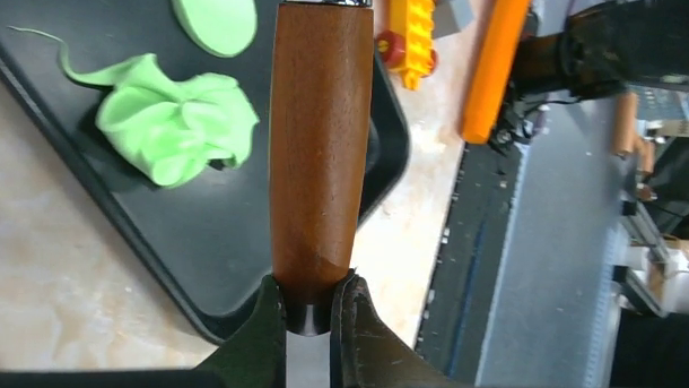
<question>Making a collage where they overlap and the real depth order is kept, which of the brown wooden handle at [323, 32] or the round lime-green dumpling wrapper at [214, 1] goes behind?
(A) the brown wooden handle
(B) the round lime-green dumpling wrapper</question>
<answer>(B)</answer>
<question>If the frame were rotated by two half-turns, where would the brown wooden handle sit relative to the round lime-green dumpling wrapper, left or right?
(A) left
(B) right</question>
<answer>(B)</answer>
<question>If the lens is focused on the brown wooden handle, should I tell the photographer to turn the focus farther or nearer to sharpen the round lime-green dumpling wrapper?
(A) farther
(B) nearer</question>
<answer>(A)</answer>
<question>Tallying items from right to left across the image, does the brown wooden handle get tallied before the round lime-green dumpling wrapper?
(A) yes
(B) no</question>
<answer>(A)</answer>
